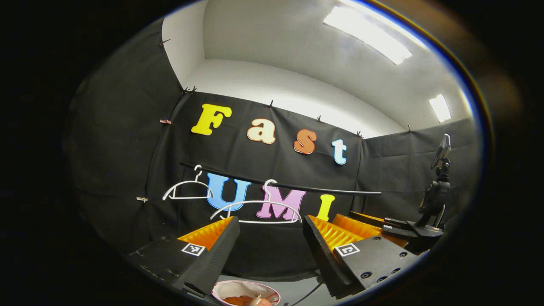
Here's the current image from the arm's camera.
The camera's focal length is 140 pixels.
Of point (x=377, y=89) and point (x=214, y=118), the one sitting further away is point (x=377, y=89).
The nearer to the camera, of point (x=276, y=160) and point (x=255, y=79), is point (x=276, y=160).
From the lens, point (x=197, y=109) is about 1.07 metres away.
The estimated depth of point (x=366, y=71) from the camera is 1.24 metres.
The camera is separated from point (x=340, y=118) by 1.76 metres.
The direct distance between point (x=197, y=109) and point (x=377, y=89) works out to 2.53 metres.
